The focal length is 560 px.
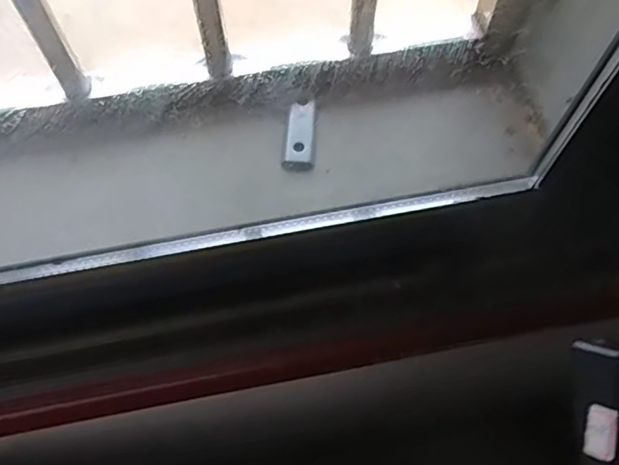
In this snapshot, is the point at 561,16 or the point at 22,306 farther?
the point at 561,16

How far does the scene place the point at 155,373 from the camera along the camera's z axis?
380 millimetres

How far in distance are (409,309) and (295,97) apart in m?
0.219

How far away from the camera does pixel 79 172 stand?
47.3 centimetres

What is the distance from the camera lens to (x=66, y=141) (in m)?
0.468

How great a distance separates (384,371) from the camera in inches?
44.84

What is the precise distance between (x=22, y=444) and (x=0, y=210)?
1.114 ft

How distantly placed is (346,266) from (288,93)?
194 millimetres

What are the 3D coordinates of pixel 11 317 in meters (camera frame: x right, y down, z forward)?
(-0.187, 0.053, 0.352)

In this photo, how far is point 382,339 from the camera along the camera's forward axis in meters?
0.396

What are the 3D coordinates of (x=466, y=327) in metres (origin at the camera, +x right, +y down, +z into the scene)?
(0.115, 0.069, 0.417)

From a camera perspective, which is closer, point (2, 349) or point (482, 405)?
point (2, 349)

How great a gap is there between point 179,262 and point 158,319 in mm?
52

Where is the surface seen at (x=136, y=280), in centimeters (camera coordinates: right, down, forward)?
(-10.7, 2.9, 34.9)

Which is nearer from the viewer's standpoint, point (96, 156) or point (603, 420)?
point (603, 420)

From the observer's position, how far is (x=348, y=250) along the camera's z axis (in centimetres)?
37.4

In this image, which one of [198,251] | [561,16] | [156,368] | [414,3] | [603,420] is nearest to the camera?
[603,420]

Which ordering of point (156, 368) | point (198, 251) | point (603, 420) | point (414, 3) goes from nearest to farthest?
point (603, 420) < point (198, 251) < point (156, 368) < point (414, 3)

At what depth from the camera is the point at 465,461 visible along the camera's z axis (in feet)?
3.566

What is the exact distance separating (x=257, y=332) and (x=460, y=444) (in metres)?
0.861

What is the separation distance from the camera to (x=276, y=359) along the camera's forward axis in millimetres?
390

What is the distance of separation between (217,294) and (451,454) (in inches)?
35.17

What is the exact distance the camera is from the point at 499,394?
1099 millimetres
